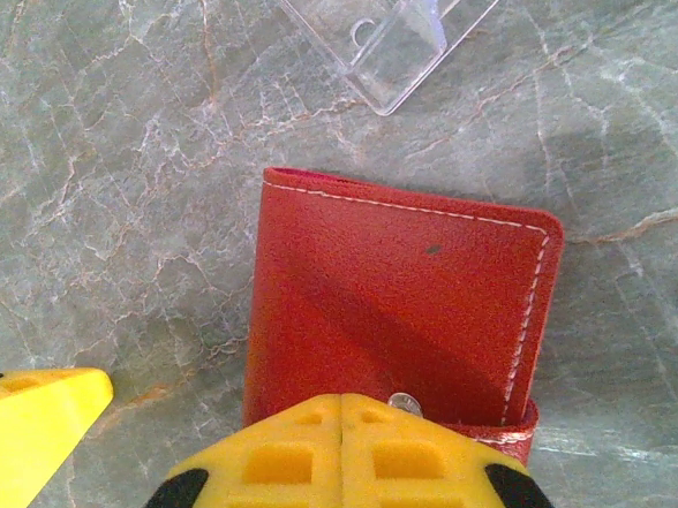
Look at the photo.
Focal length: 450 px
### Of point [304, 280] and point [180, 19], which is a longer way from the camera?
Point [180, 19].

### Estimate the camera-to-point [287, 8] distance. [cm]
About 12.5cm.

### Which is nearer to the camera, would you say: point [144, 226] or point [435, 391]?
Point [435, 391].

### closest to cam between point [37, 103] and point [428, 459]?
Point [428, 459].

